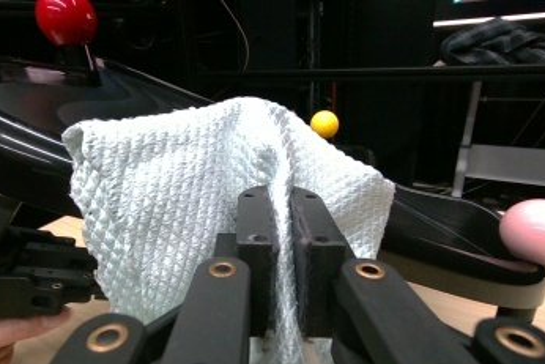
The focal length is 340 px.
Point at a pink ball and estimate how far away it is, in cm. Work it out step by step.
Pixel: (544, 229)
Edge pixels: (537, 199), (537, 262)
Size in the image = 262 - 199 = 63 px
Real size ≈ 3.0 cm
Depth = focal length * real size / size in the image = 340 * 3.0 / 63 = 16.2 cm
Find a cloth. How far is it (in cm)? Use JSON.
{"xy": [169, 205], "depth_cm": 9.7}
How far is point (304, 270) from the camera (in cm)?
7.5
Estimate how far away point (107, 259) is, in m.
0.093
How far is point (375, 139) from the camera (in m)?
1.514
